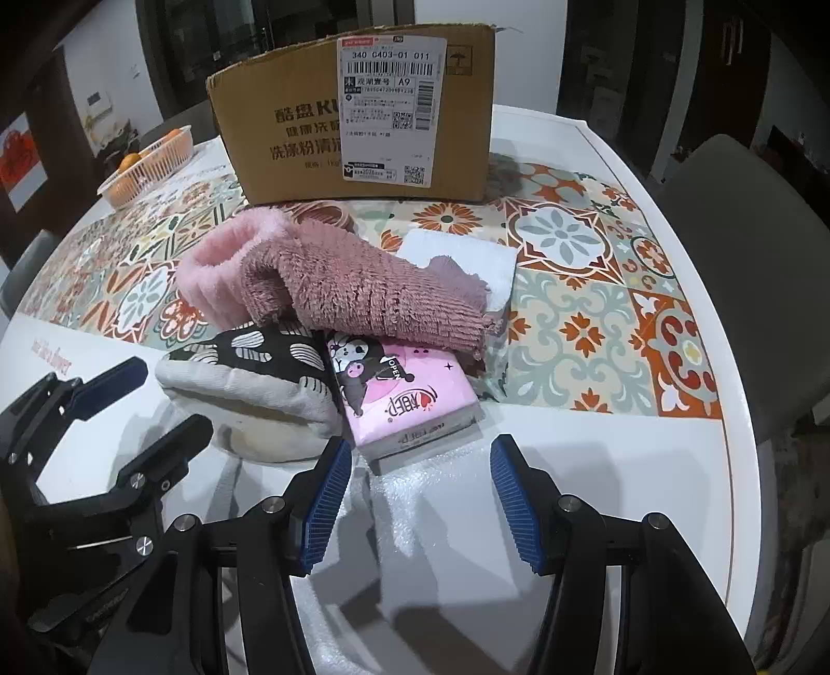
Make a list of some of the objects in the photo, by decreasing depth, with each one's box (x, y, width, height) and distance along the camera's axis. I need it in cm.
- floral table runner: [20, 155, 701, 263], 17.3 cm
- pink towel: [176, 207, 113, 124], 13.7 cm
- pink tissue pack: [327, 332, 153, 128], 12.3 cm
- pink towel: [242, 220, 254, 136], 11.7 cm
- black patterned oven mitt: [155, 320, 187, 142], 10.4 cm

